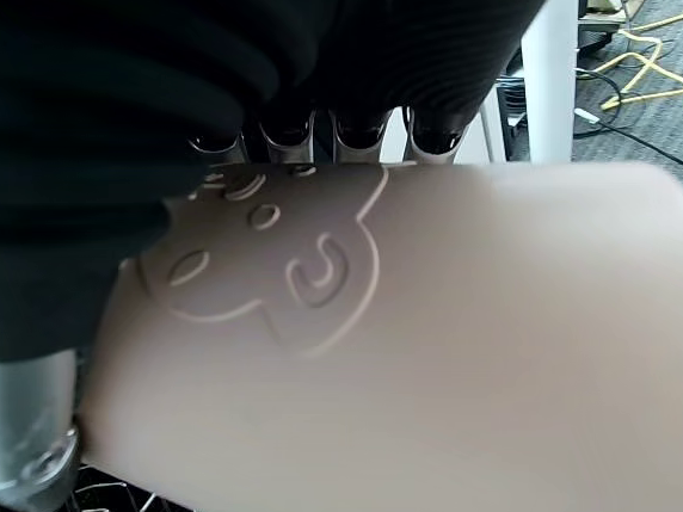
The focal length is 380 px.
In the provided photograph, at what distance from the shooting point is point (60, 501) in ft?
0.226

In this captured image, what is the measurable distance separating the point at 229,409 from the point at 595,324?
6.5 centimetres

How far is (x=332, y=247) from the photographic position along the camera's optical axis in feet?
0.248

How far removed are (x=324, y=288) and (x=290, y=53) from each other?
4.0cm

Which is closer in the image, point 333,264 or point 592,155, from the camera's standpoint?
point 333,264

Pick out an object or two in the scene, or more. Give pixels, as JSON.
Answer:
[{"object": "cup", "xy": [434, 358]}]

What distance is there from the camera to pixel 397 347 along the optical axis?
0.068 metres

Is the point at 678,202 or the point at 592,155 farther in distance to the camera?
the point at 592,155

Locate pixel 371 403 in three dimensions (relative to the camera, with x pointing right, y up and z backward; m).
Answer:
(0.005, -0.027, -0.067)

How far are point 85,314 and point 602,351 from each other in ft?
0.283

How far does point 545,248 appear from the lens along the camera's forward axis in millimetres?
71

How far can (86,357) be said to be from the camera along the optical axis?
0.070 m

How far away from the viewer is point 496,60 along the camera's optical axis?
0.073 m

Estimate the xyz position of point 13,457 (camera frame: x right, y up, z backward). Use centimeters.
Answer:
(-5.8, -3.6, -6.2)

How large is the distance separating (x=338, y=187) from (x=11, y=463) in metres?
0.082

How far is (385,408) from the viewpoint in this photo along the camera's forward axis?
0.067 metres

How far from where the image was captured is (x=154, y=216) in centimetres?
6.3
